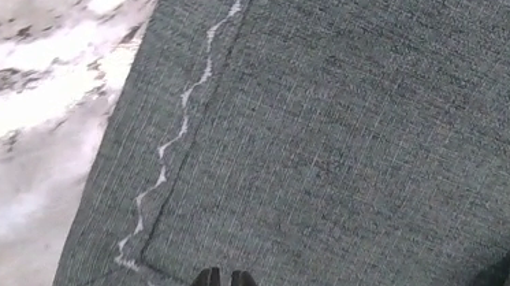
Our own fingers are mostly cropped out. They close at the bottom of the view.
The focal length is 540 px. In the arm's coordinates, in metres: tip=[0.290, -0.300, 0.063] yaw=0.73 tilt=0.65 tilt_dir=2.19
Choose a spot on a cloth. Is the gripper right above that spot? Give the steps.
Cloth: at (401, 103)
Spot straight below the gripper: (220, 238)
Gap right in the picture ~ 0.064 m
Gap up in the picture ~ 0.047 m
Picture right, in the arm's axes = (cos(yaw), sin(yaw)) = (cos(0.73), sin(0.73)) = (0.745, 0.667)
Picture up, in the arm's axes = (-sin(yaw), cos(yaw)) = (-0.667, 0.745)
Move = gap right * picture right + gap up * picture up = 0.064 * (0.745, 0.667) + 0.047 * (-0.667, 0.745) = (0.016, 0.078) m
Target = tip + move = (0.290, -0.300) + (0.016, 0.078) = (0.306, -0.222) m
Length of the move = sqrt(0.016**2 + 0.078**2) = 0.080 m
Lined up (within 0.02 m)? 0.080 >= 0.02, so no
